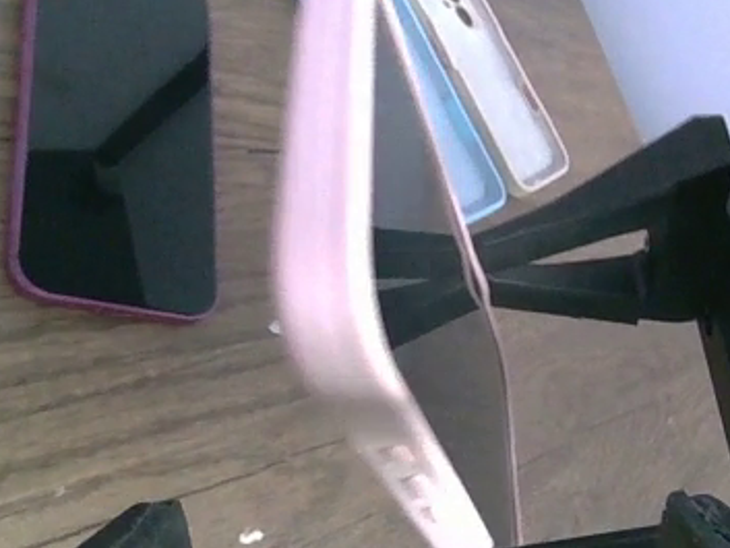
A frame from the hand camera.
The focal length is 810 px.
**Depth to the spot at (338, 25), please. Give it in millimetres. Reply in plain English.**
Looking through the camera, the spot at (338, 25) is about 123 millimetres away.

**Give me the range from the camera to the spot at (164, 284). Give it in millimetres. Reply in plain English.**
The estimated depth of the spot at (164, 284) from the camera is 278 millimetres.

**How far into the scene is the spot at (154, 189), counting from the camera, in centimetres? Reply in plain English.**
The range from the camera to the spot at (154, 189) is 28.9 centimetres.

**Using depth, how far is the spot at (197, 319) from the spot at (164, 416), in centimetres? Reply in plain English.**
From the spot at (197, 319) to the spot at (164, 416) it is 3.6 centimetres.

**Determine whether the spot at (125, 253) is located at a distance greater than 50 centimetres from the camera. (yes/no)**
No.

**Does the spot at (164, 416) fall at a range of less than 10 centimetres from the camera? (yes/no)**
No.

